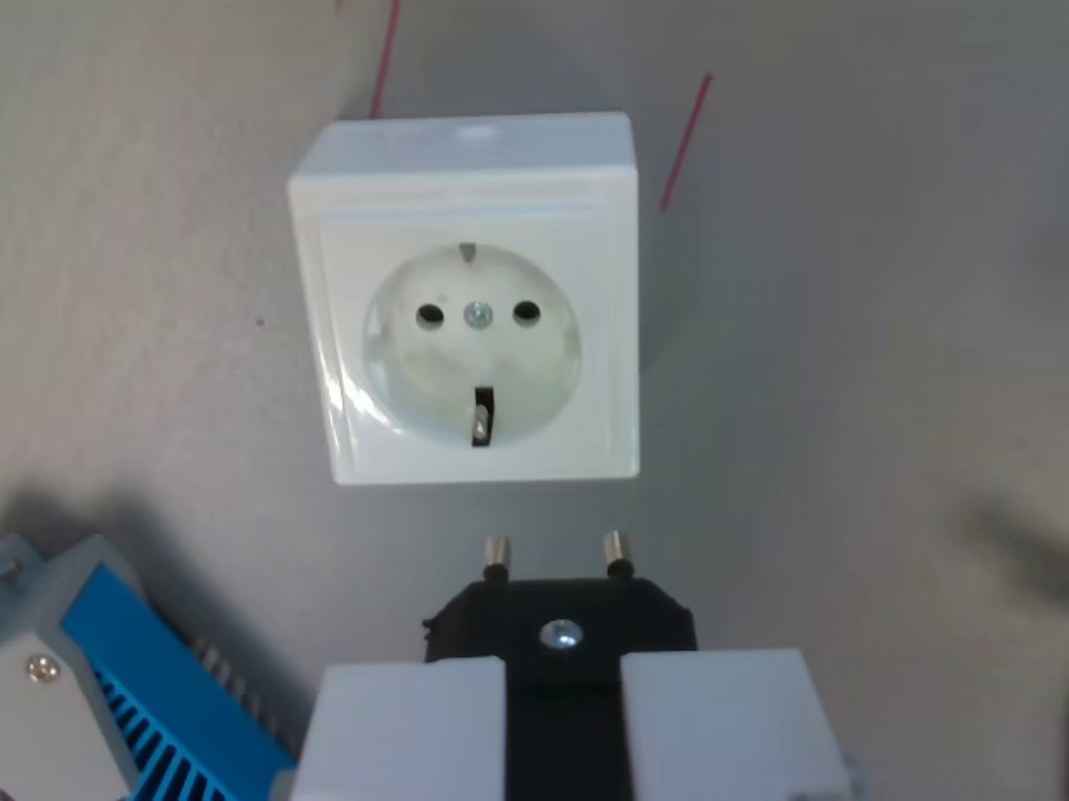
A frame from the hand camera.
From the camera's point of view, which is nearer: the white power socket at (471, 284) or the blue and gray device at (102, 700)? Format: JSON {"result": "white power socket"}
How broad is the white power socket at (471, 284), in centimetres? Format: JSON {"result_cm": 5.8}
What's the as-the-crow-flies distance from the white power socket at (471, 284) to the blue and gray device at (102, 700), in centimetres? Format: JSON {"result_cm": 13.9}
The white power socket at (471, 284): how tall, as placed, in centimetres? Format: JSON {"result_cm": 5.1}
